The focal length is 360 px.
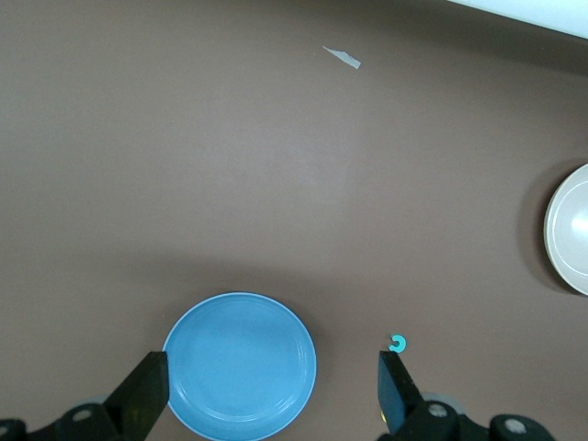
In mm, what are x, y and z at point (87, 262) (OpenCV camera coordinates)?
(-269, 49, 455)

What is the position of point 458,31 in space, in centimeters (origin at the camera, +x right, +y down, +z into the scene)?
(21.8, -26.0, 47.5)

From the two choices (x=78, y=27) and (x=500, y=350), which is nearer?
(x=78, y=27)

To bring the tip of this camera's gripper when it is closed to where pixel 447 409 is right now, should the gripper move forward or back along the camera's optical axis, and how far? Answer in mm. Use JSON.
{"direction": "back", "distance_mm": 61}

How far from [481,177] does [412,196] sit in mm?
102

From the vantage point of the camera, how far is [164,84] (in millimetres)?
450

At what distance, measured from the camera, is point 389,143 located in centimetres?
47.6

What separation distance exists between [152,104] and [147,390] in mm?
406

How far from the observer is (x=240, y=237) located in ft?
1.54

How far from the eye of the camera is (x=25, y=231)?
44.6cm

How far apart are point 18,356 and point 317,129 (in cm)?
48.5

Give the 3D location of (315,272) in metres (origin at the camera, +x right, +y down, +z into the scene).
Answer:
(0.025, 0.064, 0.478)

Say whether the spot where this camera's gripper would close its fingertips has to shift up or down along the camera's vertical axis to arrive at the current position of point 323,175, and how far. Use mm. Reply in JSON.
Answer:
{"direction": "up", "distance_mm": 128}

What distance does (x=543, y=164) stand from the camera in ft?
1.62

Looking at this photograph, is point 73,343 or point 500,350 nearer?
point 73,343

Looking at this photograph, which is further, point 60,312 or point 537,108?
point 537,108

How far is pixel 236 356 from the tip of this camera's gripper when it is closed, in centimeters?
33.6

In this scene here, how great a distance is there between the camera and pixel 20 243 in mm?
447

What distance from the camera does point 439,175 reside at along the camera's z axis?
483 mm

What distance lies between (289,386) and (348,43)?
46.2 centimetres

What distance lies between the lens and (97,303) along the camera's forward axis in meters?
0.46

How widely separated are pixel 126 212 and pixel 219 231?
0.395 ft

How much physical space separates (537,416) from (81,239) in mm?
681

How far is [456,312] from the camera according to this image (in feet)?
1.63

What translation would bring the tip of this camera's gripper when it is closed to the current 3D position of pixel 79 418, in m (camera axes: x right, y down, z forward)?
(-0.052, -0.007, -0.063)
